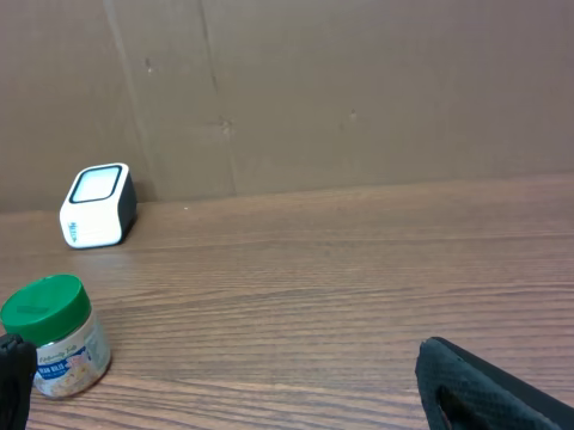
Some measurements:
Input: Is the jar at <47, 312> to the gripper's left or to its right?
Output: Left
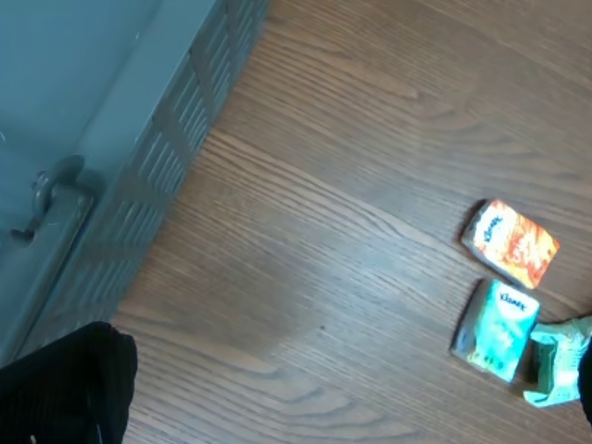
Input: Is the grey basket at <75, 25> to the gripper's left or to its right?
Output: Left
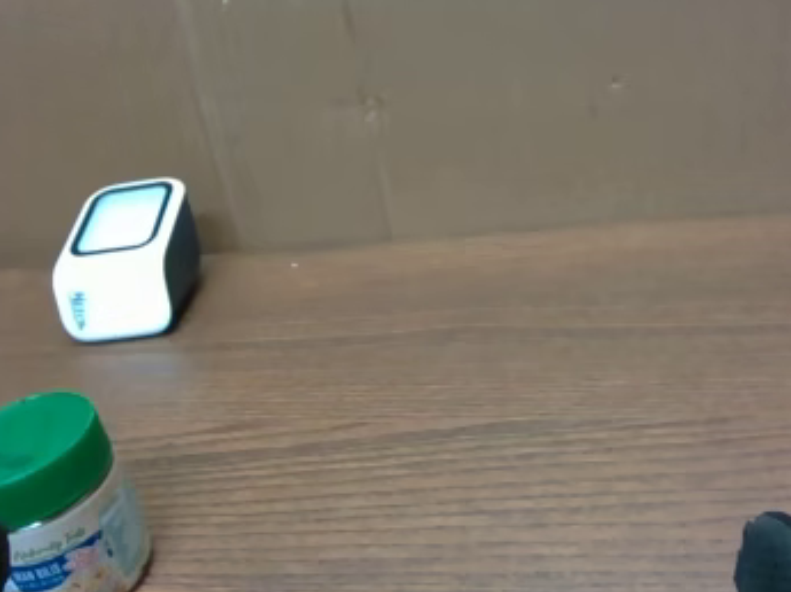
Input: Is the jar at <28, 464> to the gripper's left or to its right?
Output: Left
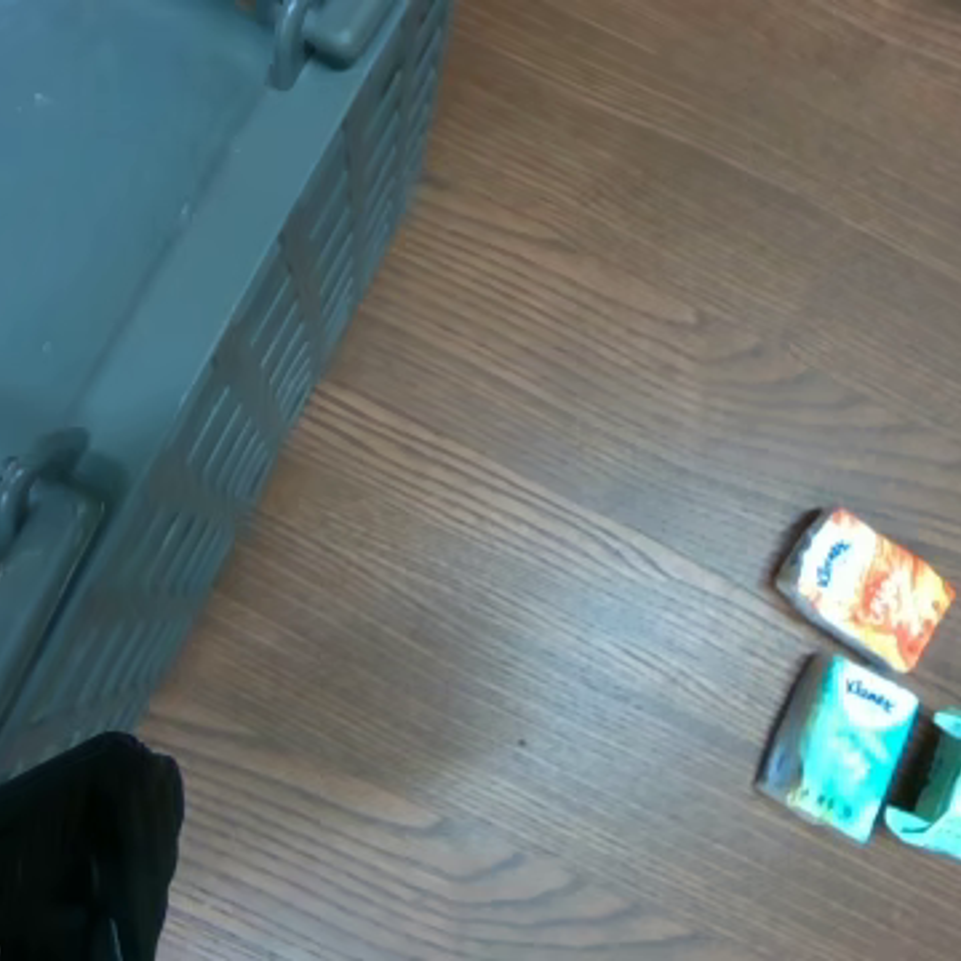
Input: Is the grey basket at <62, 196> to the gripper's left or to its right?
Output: Left
